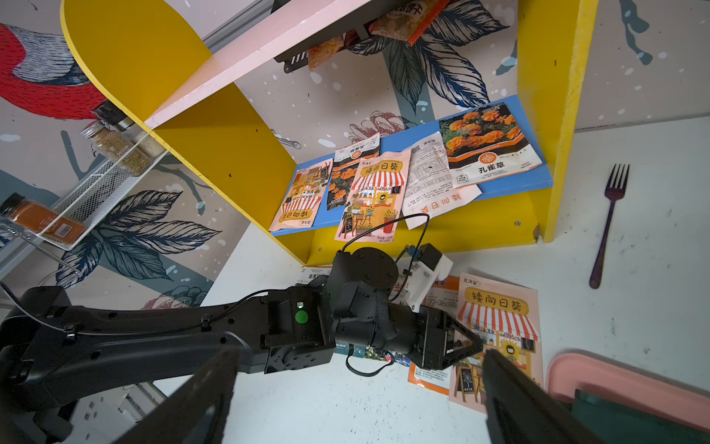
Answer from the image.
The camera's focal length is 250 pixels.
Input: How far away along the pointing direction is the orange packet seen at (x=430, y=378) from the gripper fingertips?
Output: 0.176 meters forward.
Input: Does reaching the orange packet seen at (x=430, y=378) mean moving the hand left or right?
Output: Hmm, right.
